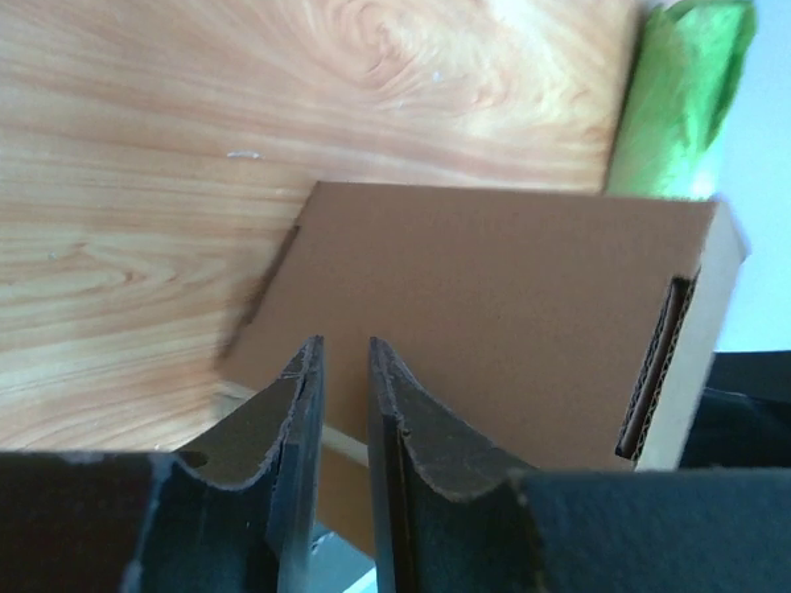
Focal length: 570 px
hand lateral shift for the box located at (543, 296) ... 2 in to the right
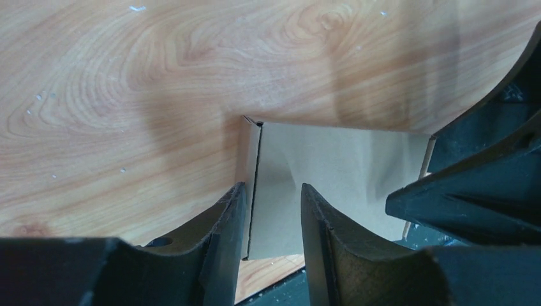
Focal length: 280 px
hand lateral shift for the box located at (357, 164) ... 2 in to the right
